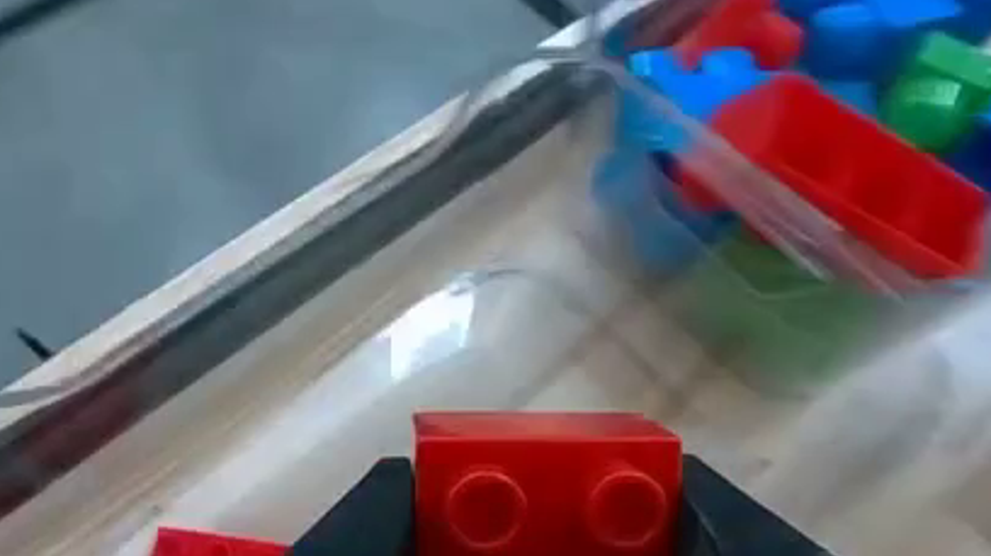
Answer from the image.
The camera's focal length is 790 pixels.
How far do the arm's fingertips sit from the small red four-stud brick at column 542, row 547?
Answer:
Around 2.1 cm, I'd say.
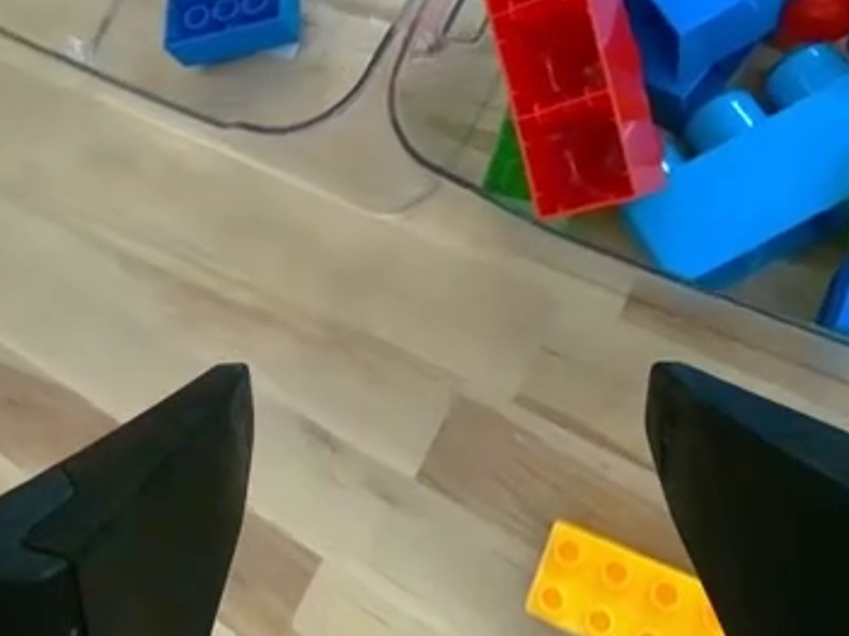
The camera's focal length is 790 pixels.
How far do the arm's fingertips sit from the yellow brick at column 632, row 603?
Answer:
Around 18.8 cm, I'd say.
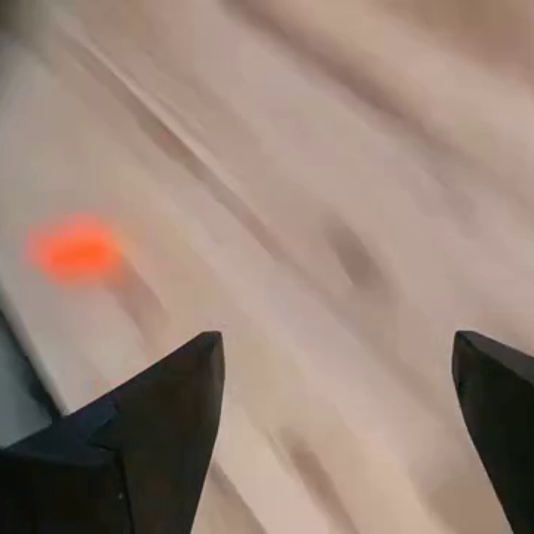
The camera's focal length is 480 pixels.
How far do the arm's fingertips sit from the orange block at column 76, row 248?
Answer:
Around 34.1 cm, I'd say.
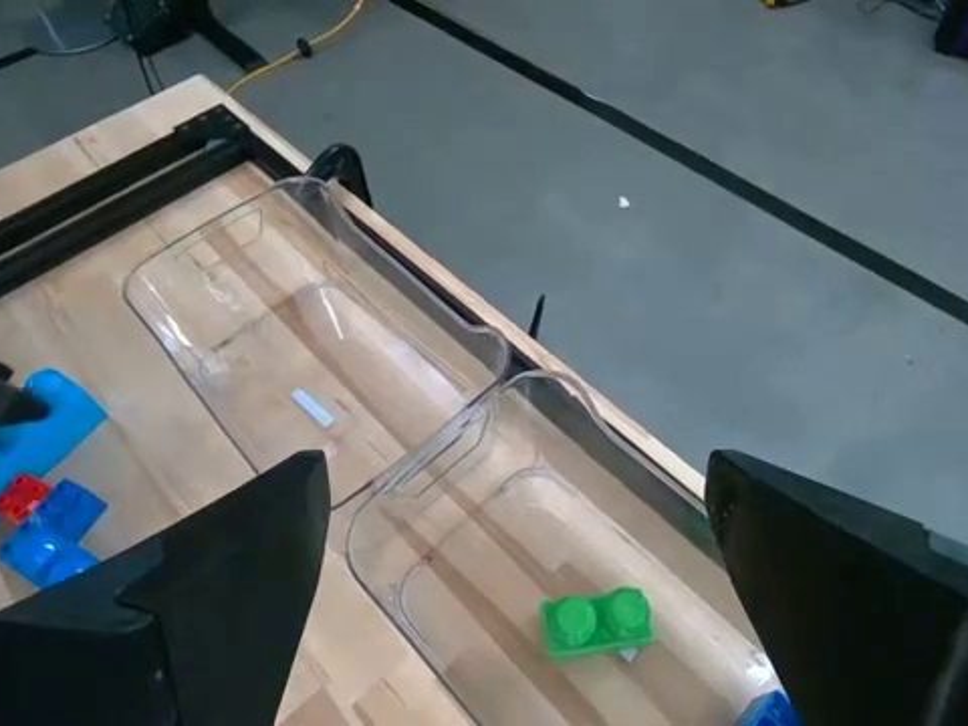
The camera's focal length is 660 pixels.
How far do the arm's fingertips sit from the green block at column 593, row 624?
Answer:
Around 31.0 cm, I'd say.
